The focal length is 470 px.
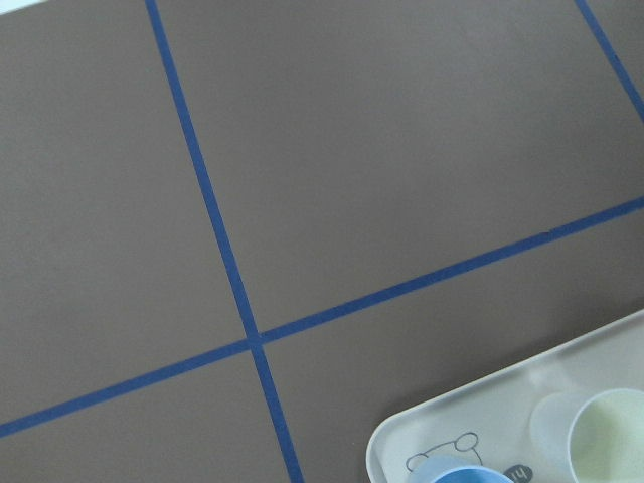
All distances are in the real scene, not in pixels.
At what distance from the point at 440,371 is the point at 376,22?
33.1 centimetres

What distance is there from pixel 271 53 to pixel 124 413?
34.6 centimetres

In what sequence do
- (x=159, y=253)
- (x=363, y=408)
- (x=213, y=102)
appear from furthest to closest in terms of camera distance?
(x=213, y=102)
(x=159, y=253)
(x=363, y=408)

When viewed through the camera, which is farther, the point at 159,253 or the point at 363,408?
the point at 159,253

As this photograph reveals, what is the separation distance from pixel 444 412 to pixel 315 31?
1.198ft

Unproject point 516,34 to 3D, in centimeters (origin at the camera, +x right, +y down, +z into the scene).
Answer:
(18.7, -20.2, 44.9)

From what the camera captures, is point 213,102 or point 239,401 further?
point 213,102

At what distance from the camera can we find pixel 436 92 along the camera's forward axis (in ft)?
1.433

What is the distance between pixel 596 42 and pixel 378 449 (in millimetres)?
422

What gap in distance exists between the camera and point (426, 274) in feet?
1.312

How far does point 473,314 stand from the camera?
1.284 feet

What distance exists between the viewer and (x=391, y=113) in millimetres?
433

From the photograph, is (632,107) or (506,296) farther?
(632,107)

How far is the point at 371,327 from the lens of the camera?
15.38 inches

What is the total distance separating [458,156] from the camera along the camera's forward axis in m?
0.422

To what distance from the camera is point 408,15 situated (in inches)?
17.96

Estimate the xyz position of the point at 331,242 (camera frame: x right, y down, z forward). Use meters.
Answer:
(0.008, -0.002, 0.408)

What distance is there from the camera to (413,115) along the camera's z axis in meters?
0.432

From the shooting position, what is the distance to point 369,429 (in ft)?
1.224

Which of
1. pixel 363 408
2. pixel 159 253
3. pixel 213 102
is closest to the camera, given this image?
pixel 363 408

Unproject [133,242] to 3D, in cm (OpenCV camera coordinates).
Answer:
(-16.6, -0.2, 41.1)

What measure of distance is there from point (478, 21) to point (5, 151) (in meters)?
0.465

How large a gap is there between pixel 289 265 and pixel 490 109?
234 mm
